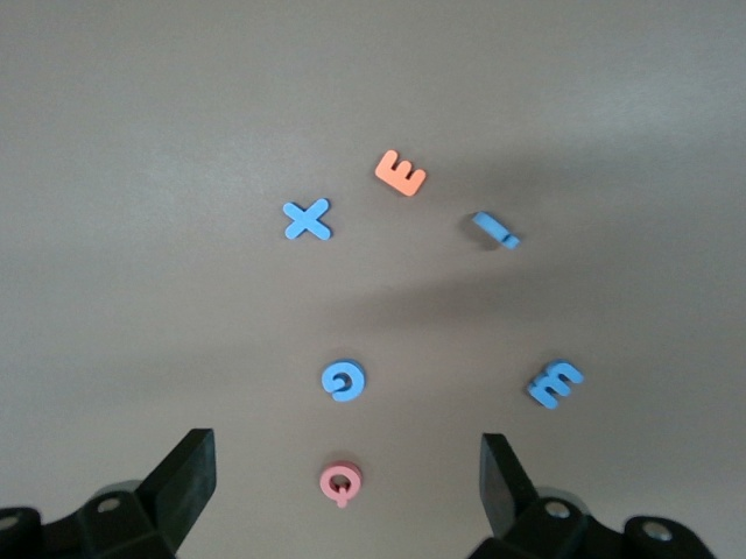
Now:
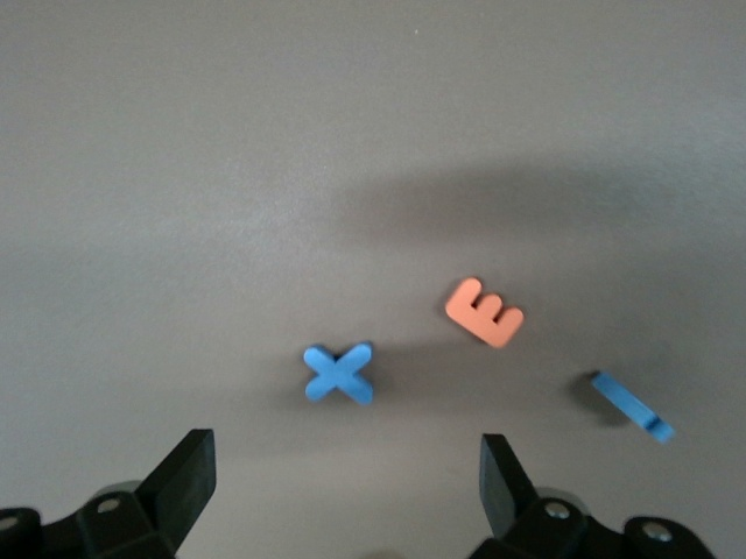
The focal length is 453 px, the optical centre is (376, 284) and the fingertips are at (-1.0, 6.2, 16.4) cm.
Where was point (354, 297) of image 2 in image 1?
[315, 168]
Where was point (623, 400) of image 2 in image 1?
[489, 225]
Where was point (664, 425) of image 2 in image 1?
[513, 237]
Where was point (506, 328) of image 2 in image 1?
[415, 183]
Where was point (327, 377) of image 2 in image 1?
[300, 222]
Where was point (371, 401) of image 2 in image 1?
[329, 237]
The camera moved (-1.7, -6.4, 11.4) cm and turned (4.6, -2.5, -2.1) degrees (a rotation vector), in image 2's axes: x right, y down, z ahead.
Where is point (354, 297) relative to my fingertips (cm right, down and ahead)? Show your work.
Match in image 1: (315, 168)
Lens distortion: small
Corrected for the turn = (315, 168) rotated by (-4.6, 2.5, 2.1) degrees = (339, 205)
Shift in y = 205 - 297 = -92 px
Pixels from centre = 205 - 284 = -79 px
Depth = (focal length · move down - pixels from centre · move ahead) / shift = (453 · (-6.4) - (-79) · 11.4) / (-92) = (-2899.2 - (-900.6)) / (-92) = -1998.6 / (-92) = 21.7 cm
Right of the camera = (x - centre x) · depth / focal length = (354 - 376) · 21.7 / 453 = -1.1 cm
Down from the camera = (y - centre y) · depth / focal length = (297 - 284) · 21.7 / 453 = 0.6 cm
Offset = (right, down, depth) - fingertips = (-1.1, 0.6, 21.7) - (-1.0, 6.2, 16.4) = (-0.1, -5.6, 5.3) cm
Between the fingers? no
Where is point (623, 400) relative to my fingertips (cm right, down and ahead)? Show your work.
Match in image 1: (489, 225)
Lens distortion: small
Corrected for the turn = (489, 225) rotated by (-4.6, 2.5, 2.1) degrees = (511, 266)
Shift in y = 266 - 400 = -134 px
Pixels from centre = 266 - 284 = -18 px
Depth = (focal length · move down - pixels from centre · move ahead) / shift = (453 · (-6.4) - (-18) · 11.4) / (-134) = (-2899.2 - (-205.2)) / (-134) = -2694 / (-134) = 20.1 cm
Right of the camera = (x - centre x) · depth / focal length = (623 - 376) · 20.1 / 453 = 11.0 cm
Down from the camera = (y - centre y) · depth / focal length = (400 - 284) · 20.1 / 453 = 5.1 cm
Offset = (right, down, depth) - fingertips = (11.0, 5.1, 20.1) - (-1.0, 6.2, 16.4) = (12.0, -1.1, 3.7) cm
Between the fingers? no
